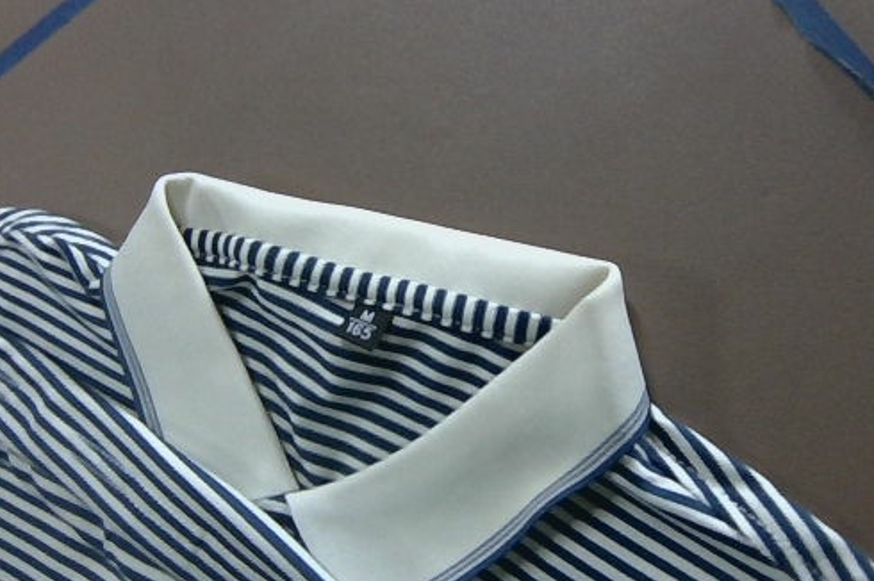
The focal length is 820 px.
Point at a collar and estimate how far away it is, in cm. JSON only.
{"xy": [400, 528], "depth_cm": 23.9}
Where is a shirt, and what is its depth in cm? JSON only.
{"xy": [284, 430], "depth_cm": 26.5}
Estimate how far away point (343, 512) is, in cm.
24.4
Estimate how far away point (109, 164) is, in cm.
30.8
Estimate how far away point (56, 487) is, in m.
0.27
